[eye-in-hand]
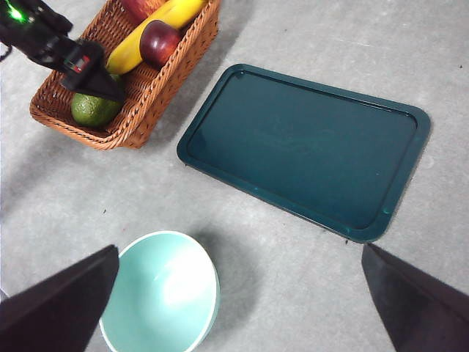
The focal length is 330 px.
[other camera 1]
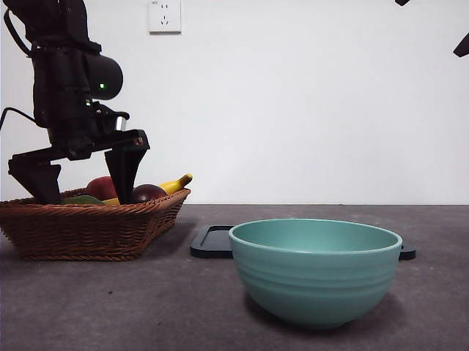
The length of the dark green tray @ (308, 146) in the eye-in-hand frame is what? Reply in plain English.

Estimated 27.4 centimeters.

